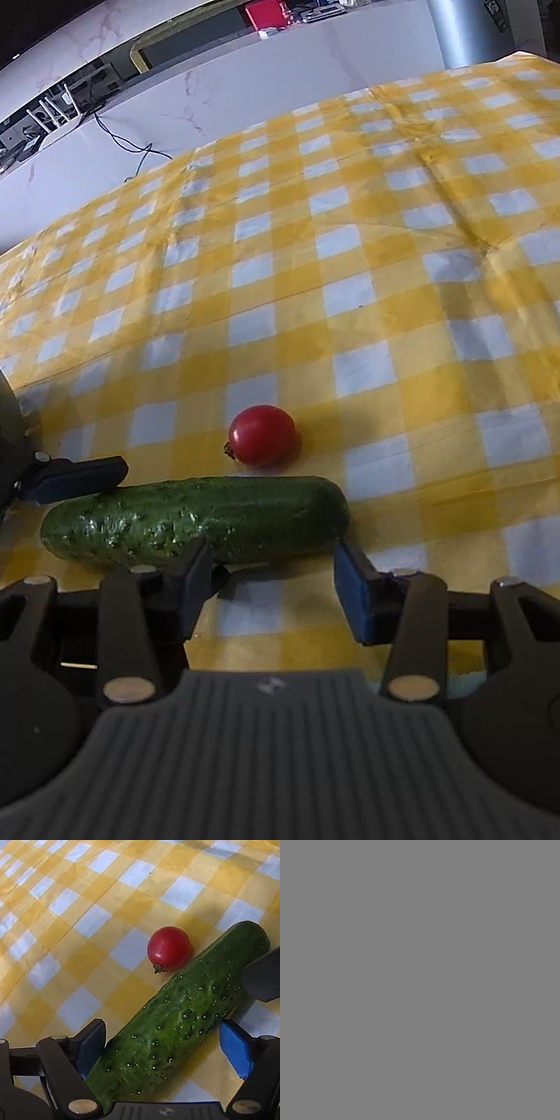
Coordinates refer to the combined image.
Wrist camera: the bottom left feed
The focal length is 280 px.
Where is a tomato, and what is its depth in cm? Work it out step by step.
Pixel: (169, 947)
Edge pixels: (148, 958), (189, 939)
Size in the image = sqrt((189 - 148)^2 + (958 - 939)^2) = 45 px
Actual size ≈ 3.1 cm
Distance from the camera = focal length * actual size / size in the image = 280 * 3.1 / 45 = 19.3 cm
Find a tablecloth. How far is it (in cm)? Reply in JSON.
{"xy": [126, 859], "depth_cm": 27.5}
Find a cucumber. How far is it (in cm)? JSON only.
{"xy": [183, 1008], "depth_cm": 13.6}
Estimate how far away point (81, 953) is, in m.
0.227
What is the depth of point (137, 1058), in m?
0.128
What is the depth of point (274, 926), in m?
0.187
